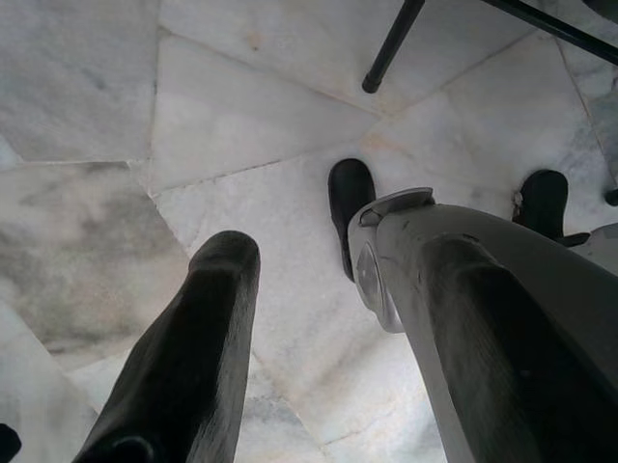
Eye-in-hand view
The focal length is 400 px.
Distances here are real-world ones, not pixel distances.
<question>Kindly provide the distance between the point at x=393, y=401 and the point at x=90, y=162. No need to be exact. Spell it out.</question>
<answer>Sixty-two centimetres.</answer>
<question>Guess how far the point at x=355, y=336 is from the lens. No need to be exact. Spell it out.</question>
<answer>Sixty-four centimetres.</answer>
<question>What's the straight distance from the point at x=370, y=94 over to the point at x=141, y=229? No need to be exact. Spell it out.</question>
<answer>Forty-one centimetres.</answer>
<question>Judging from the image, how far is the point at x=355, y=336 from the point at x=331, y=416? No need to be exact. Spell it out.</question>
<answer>Fifteen centimetres.</answer>
